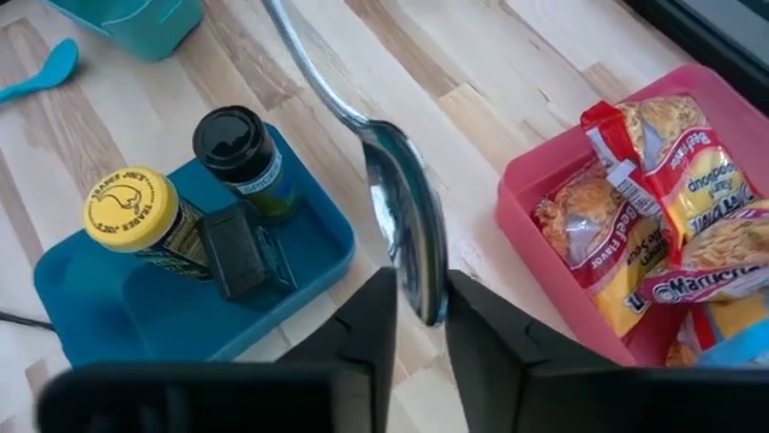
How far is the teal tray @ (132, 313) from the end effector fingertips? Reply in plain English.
It measures 294mm.

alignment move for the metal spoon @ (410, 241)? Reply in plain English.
3mm left and 11mm up should do it.

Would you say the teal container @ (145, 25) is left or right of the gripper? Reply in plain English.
I'd say left.

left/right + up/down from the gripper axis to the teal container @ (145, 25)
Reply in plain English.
Move 224mm left and 94mm up.

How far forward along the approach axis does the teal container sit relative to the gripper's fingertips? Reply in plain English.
289mm in the pointing direction.

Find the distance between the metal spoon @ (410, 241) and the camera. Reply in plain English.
109mm.

